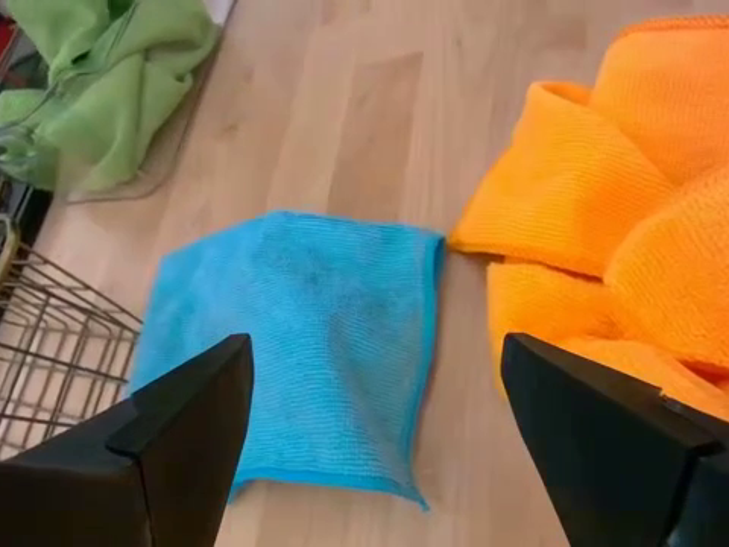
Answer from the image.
My fingers need to get to the orange cloth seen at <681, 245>. Left or right, up or down, forward or back, by how much each?
Answer:
right: 4.0 in, up: 0.5 in and forward: 2.1 in
My fingers need to get to the green towel seen at <123, 47>. Left or right, up or down, forward or back, by how much each?
Answer:
left: 6.7 in, up: 3.7 in and forward: 12.3 in
Could you estimate how far the blue towel seen at <313, 281> is from the camera?
Answer:
about 9.5 in
Compute the lateral displacement of the blue towel seen at <313, 281> from the center of the fingertips.
Answer:
left: 0.8 in
